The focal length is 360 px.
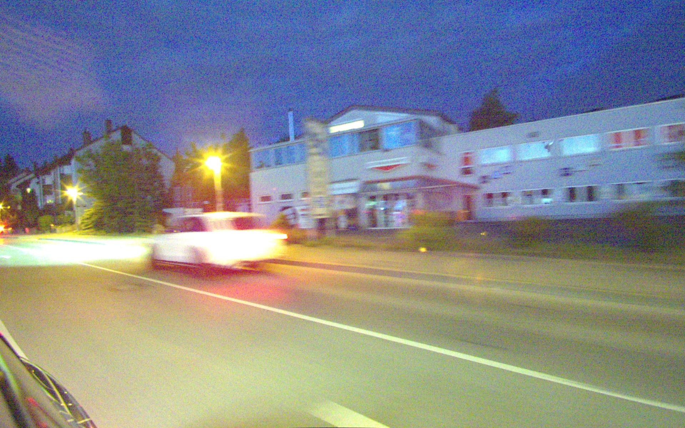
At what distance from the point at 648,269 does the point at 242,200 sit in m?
39.2

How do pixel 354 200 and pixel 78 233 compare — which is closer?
pixel 354 200

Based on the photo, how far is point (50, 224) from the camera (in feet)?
132

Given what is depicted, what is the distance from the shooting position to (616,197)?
2211cm

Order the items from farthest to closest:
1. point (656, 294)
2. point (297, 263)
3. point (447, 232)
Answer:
1. point (447, 232)
2. point (297, 263)
3. point (656, 294)

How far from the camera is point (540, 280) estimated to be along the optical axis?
6640 millimetres

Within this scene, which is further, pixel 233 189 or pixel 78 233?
pixel 233 189

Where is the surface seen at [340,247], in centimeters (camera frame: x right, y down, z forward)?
(11, 120, 1266)

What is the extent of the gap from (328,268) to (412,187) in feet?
46.6

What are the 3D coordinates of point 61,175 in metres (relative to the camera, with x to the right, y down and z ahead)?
(-32.59, -4.29, 42.16)

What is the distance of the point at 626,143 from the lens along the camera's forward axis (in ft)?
71.4

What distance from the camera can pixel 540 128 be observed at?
949 inches

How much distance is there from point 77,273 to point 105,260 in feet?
11.8

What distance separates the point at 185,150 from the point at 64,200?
15.4 metres

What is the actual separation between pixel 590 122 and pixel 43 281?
92.4ft

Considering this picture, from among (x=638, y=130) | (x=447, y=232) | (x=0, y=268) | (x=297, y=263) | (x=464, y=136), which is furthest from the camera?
(x=464, y=136)

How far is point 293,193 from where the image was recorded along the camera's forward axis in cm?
2836

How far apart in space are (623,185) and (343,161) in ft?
58.1

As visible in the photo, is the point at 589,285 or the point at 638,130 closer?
the point at 589,285

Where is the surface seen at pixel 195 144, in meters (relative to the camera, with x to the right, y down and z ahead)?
(-17.50, -8.22, 43.90)

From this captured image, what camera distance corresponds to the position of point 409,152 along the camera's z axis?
910 inches

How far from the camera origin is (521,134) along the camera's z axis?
24719mm

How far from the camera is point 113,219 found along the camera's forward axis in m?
34.6
